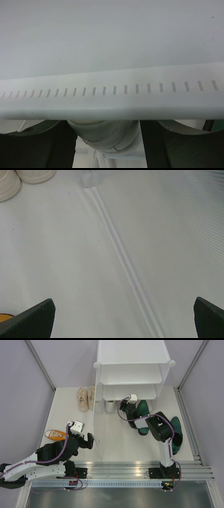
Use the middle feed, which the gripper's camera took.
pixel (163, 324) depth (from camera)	383 mm
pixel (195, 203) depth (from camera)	481 mm
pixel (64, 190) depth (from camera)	497 mm
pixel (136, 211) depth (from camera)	475 mm
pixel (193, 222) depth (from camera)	463 mm
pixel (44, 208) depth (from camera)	480 mm
